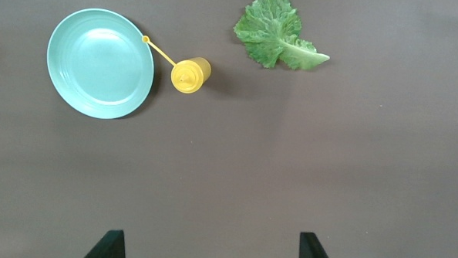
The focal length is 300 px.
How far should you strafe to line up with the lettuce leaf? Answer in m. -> right by 0.074
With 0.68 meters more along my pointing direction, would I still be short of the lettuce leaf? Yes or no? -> No
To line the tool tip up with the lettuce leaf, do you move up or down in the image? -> up
